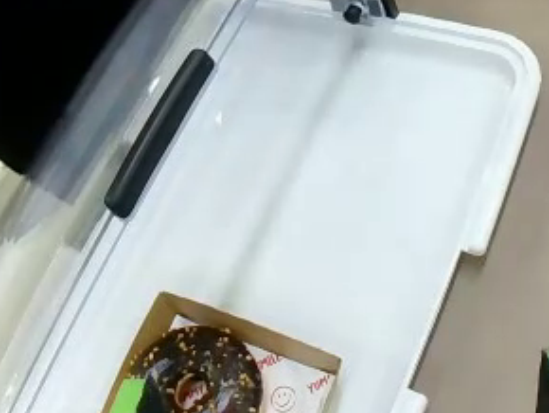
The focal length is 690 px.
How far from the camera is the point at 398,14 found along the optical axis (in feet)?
1.742

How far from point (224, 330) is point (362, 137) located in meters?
0.181

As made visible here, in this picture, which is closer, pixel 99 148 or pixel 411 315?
pixel 99 148

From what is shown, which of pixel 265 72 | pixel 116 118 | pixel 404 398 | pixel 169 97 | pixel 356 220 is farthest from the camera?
pixel 265 72

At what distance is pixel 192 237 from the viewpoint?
1.717ft

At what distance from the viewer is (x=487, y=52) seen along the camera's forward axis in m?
0.500

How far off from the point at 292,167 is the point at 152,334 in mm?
164

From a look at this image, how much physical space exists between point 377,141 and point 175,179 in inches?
6.52

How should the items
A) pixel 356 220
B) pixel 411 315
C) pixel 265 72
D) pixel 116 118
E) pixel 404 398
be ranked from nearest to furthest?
1. pixel 116 118
2. pixel 404 398
3. pixel 411 315
4. pixel 356 220
5. pixel 265 72

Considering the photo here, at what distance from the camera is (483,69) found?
19.96 inches

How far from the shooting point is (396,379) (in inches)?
16.91

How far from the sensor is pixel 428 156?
19.50 inches

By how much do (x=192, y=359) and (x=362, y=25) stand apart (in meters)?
0.296

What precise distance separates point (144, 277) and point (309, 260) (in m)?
0.130

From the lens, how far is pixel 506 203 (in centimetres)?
46.7

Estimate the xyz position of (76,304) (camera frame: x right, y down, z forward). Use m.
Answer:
(-0.100, 0.049, 0.336)

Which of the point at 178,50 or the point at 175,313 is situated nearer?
the point at 178,50

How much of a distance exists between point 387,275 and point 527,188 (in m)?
0.119

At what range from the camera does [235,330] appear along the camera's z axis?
0.465 meters

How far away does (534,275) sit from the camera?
43.9 cm

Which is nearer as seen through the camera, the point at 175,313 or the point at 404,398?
the point at 404,398

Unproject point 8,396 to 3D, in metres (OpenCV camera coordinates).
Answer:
(-0.132, 0.094, 0.314)

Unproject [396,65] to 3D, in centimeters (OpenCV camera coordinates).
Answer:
(9.8, -11.3, 53.8)
